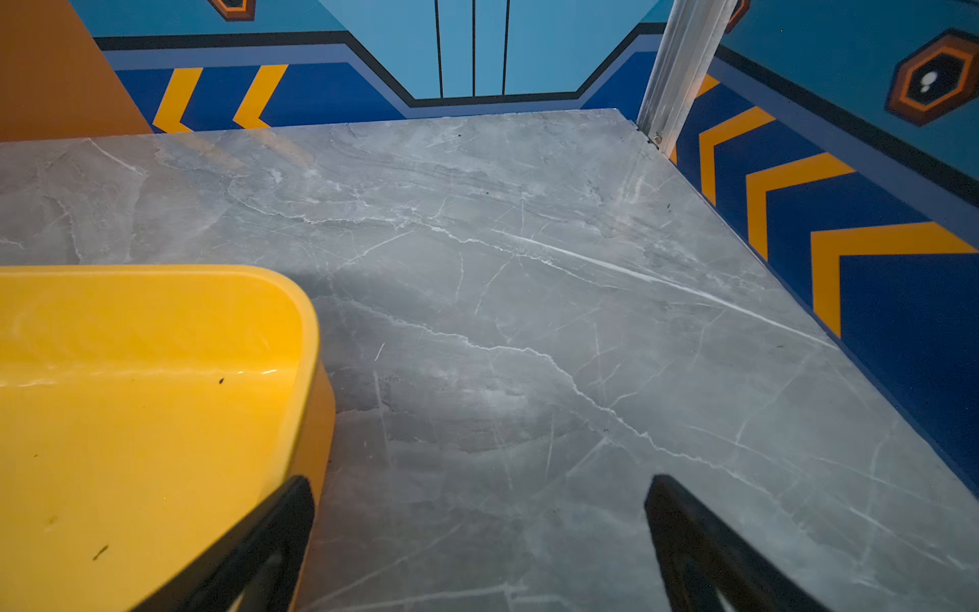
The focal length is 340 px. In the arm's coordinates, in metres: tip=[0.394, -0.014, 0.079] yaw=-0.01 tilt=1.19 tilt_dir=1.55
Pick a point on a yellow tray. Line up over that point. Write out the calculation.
Yellow tray: at (168, 406)
Going straight down, the gripper lands at: (474, 539)
Gap right in the picture: about -0.158 m
Gap up in the picture: about 0.054 m
Picture right, in the arm's axes = (cos(yaw), sin(yaw)) = (cos(-0.01), sin(-0.01)) = (1.000, -0.010)
Picture up, in the arm's axes = (-sin(yaw), cos(yaw)) = (0.010, 1.000)
Move = gap right * picture right + gap up * picture up = -0.158 * (1.000, -0.010) + 0.054 * (0.010, 1.000) = (-0.157, 0.056) m
New position = tip + move = (0.394, -0.014) + (-0.157, 0.056) = (0.237, 0.042) m
Distance to move = sqrt((-0.157)^2 + 0.056^2) = 0.167 m
Lined up before the move (within 0.02 m)? 0.167 >= 0.02, so no
